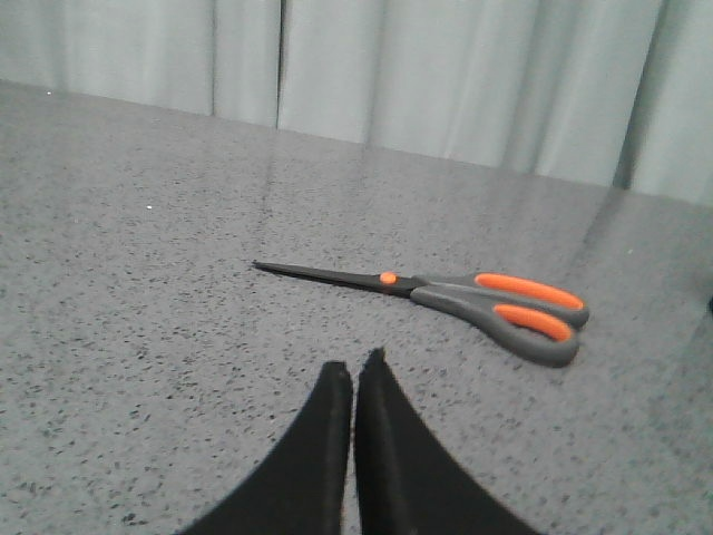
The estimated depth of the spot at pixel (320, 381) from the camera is 10.2 cm.
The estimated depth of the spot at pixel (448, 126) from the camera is 62.5 cm.
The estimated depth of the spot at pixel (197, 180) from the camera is 44.3 cm.
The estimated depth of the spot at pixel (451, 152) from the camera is 63.3 cm.
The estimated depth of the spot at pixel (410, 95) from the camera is 63.3 cm.
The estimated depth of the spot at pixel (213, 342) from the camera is 25.8 cm.
